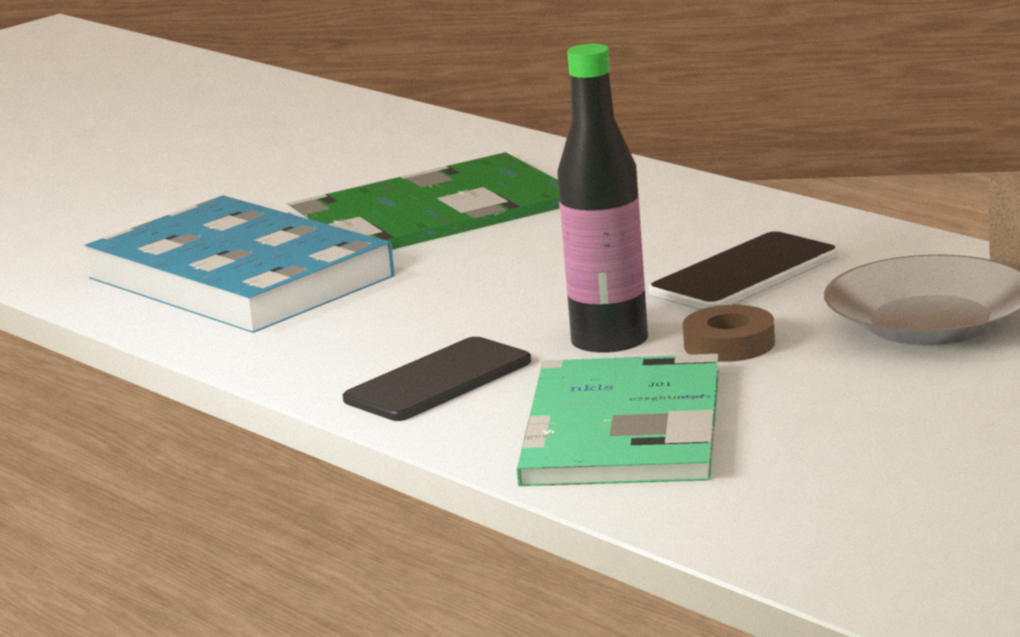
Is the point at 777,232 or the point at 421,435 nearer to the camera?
the point at 421,435

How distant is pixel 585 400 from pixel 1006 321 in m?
0.345

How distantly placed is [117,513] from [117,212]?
1.390 metres

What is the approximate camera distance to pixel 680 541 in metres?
1.744

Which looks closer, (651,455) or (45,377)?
(651,455)

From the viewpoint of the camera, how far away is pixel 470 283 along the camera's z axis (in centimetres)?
222.0

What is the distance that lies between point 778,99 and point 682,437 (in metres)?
3.060

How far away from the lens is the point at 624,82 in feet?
16.045

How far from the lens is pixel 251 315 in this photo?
2.153 m

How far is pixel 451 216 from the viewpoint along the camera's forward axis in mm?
2353

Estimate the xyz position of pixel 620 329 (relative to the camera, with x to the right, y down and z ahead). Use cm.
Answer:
(8.4, 0.8, 205.0)

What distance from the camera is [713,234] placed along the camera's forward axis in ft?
7.489

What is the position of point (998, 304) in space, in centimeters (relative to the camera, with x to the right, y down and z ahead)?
(37.3, -1.1, 205.9)

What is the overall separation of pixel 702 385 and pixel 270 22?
311.1cm

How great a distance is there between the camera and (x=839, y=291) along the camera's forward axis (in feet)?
6.823

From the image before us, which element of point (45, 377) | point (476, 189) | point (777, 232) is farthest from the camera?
point (45, 377)

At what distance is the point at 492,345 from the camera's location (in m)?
2.067
